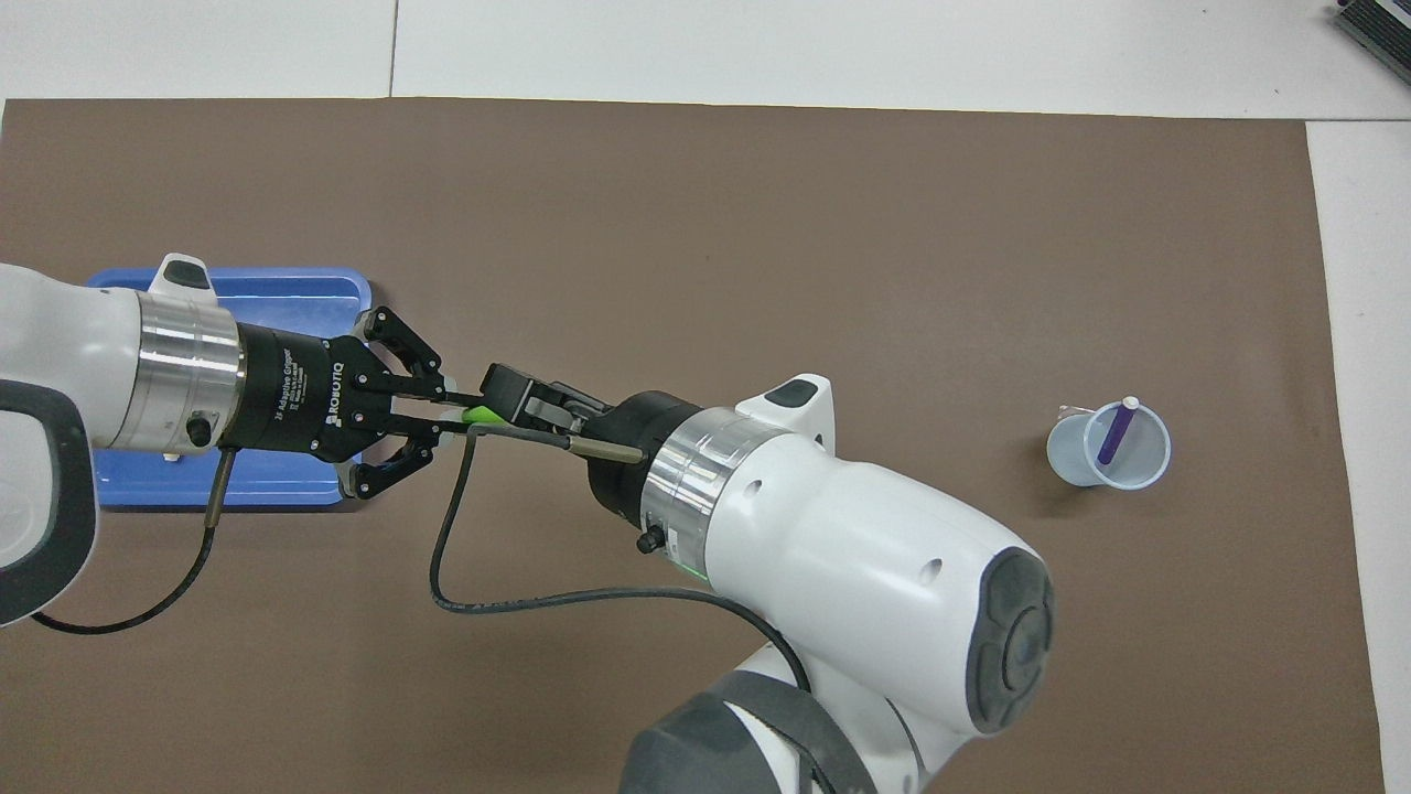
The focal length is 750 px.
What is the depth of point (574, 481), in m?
0.864
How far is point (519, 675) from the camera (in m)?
0.827
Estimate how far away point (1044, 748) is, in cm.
82.7
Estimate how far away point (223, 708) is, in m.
0.817
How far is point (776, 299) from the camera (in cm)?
89.9
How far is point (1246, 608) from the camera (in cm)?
85.3
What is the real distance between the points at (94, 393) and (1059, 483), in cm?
87.0
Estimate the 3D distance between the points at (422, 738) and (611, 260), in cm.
57.3
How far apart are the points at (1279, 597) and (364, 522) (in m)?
1.038
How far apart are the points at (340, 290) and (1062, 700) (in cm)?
94.2
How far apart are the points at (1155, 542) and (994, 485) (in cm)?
19.1
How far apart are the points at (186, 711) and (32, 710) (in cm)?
16.6
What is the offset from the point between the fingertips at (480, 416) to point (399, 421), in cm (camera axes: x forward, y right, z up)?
-6.7, -3.5, -0.2
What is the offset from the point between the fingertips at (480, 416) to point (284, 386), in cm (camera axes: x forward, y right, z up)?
-14.1, -7.3, 2.1
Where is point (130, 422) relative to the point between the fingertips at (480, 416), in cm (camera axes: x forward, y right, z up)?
-19.4, -12.4, 0.1
